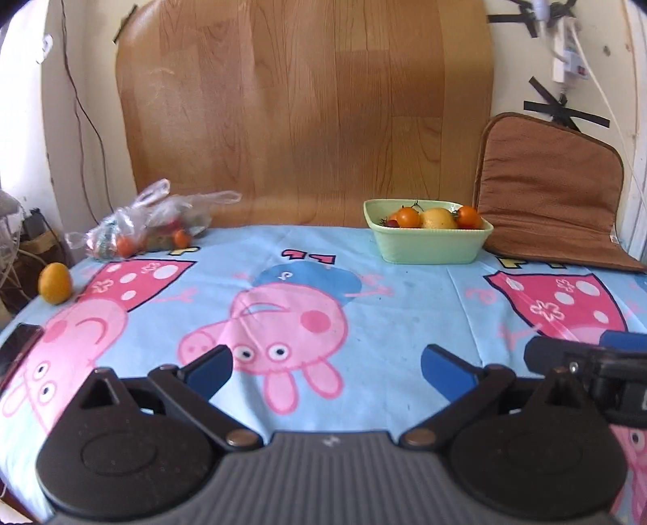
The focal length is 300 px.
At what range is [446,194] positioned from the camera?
525 millimetres

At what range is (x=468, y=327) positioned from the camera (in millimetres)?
269

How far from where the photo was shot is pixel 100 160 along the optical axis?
0.566 metres

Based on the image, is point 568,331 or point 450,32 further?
point 450,32

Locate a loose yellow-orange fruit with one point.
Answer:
(55, 282)

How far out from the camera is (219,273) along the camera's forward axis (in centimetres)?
38.7

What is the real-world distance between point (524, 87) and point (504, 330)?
1.519 ft

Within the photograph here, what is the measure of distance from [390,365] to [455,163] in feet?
1.376

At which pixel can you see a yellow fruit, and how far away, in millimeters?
(438, 218), 375 millimeters

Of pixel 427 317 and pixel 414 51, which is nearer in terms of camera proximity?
pixel 427 317

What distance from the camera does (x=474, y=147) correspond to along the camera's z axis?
467 mm

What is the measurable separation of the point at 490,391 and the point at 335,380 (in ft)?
0.555

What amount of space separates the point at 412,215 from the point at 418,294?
4.42 inches

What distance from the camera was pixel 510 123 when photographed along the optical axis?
418 mm

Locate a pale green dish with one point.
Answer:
[428, 244]

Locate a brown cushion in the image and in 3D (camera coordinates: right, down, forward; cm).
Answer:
[549,190], at (42.4, -17.0, 45.5)

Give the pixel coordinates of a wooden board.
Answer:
(303,110)

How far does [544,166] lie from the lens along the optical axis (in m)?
0.433

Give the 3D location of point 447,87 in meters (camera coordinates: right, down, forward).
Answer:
(0.194, -0.318, 0.403)

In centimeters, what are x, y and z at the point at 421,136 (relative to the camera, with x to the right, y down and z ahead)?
(16.0, -24.9, 47.3)

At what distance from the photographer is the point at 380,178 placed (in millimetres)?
532

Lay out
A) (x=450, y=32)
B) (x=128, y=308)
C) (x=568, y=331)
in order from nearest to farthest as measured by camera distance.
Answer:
1. (x=568, y=331)
2. (x=128, y=308)
3. (x=450, y=32)

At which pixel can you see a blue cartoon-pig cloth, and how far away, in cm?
(404, 314), 29.5 cm
